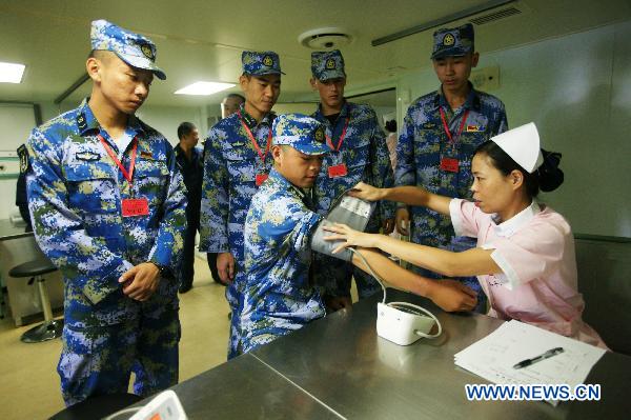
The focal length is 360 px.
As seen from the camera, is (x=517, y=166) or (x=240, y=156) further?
(x=240, y=156)

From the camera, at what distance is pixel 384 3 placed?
2184mm

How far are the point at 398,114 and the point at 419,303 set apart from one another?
3606 millimetres

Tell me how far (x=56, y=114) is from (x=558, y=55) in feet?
20.5

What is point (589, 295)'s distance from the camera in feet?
5.17

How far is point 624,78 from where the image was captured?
9.30ft

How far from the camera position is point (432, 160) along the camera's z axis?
225 centimetres

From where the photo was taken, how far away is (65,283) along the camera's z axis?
1426 millimetres

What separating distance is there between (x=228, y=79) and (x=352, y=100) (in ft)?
7.04

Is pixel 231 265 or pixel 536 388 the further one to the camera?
pixel 231 265

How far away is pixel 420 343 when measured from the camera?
1.09 m

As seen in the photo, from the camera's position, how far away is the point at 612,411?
78cm

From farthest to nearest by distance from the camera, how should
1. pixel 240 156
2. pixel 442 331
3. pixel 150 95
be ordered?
pixel 150 95
pixel 240 156
pixel 442 331

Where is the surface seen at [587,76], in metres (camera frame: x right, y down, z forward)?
(2.29, -1.13, 3.02)

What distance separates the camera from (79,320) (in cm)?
138

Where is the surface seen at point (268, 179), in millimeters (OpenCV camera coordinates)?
(-191, -124, 1457)

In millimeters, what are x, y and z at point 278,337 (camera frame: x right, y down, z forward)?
(-129, 438, 1232)

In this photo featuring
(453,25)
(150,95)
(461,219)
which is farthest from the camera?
(150,95)

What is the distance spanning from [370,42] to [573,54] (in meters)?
1.75

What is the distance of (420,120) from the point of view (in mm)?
2289

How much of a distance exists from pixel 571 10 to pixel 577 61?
0.79 metres

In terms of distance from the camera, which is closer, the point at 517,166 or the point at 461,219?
the point at 517,166

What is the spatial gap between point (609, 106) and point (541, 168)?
2.30 m
